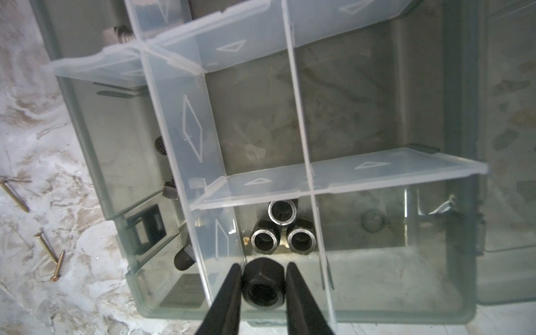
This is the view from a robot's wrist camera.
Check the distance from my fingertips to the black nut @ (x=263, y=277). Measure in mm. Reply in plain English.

The gap from the gripper tips to the black nut @ (x=263, y=277) is around 9mm.

